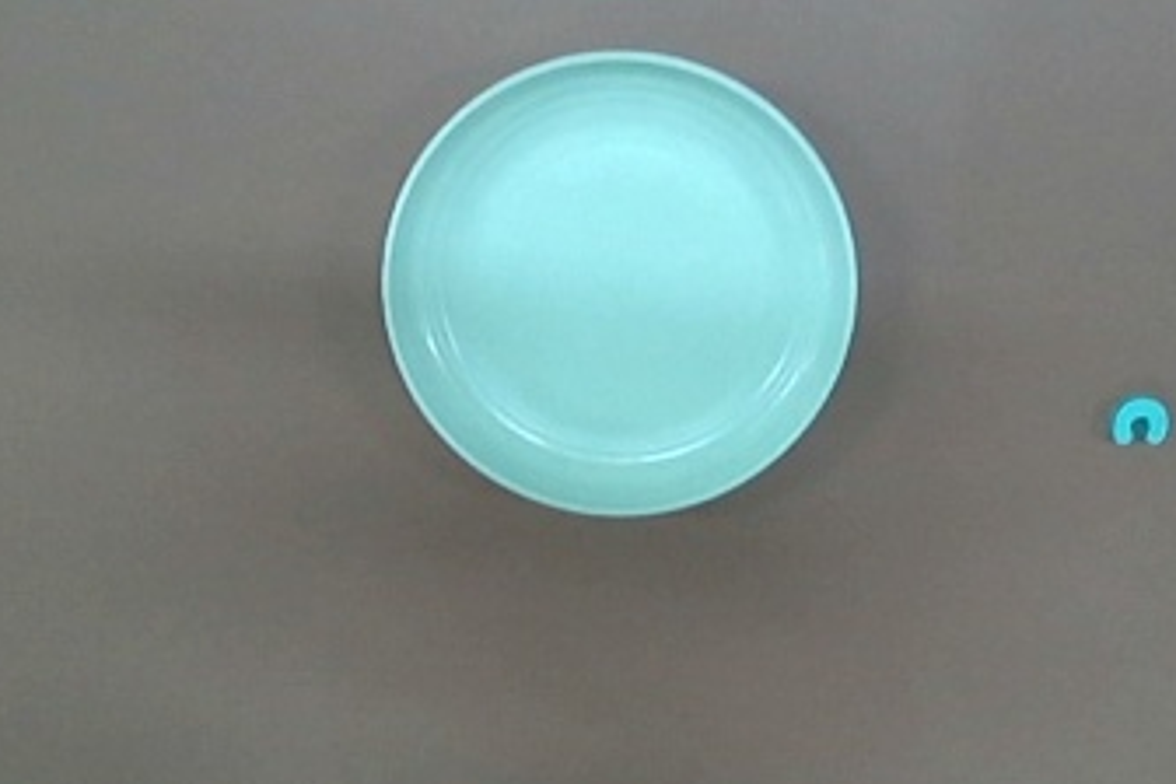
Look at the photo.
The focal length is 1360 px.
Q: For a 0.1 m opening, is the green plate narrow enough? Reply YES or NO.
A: NO
